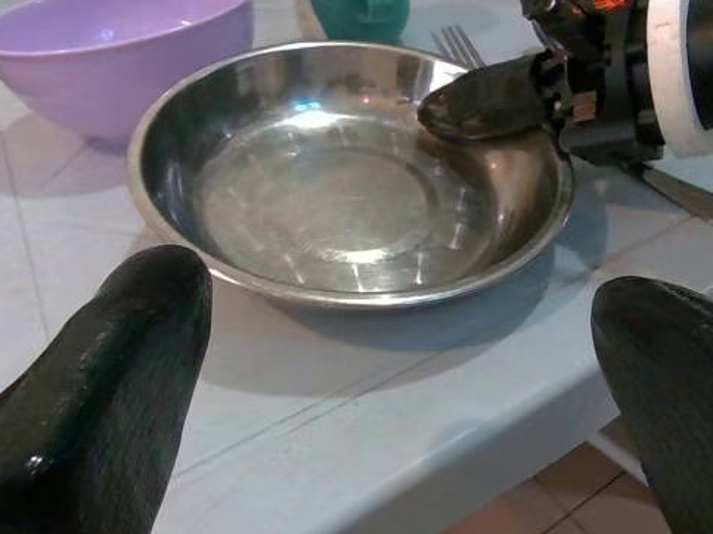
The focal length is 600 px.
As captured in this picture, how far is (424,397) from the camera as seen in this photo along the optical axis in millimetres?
181

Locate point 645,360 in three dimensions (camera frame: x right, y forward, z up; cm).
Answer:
(4.1, 8.5, -1.3)

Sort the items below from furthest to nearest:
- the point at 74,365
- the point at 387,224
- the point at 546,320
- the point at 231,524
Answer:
the point at 387,224, the point at 546,320, the point at 231,524, the point at 74,365

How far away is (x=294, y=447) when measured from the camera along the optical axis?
17.1 centimetres

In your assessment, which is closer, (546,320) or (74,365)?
(74,365)

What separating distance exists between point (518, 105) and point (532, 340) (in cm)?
9.5

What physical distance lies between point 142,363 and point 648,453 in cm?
7.0

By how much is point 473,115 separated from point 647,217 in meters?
0.081

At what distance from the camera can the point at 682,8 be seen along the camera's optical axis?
18.7 cm

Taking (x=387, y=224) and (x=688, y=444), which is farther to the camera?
(x=387, y=224)

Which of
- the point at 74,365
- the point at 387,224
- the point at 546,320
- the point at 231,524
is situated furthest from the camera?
the point at 387,224

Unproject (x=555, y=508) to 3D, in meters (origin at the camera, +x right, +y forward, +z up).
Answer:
(0.291, 0.882, -0.352)

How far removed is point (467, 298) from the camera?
21.2 centimetres

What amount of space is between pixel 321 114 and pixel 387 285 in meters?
0.110

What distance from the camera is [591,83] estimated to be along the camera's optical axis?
0.686 feet

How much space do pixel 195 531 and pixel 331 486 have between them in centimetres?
3.6

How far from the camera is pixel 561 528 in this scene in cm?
86.2

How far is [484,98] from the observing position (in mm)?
243

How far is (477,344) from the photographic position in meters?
0.195

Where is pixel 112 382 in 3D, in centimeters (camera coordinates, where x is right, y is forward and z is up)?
(-2.6, 6.4, -1.2)

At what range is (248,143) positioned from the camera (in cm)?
27.7

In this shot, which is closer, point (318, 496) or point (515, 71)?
point (318, 496)

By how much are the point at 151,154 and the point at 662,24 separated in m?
0.184
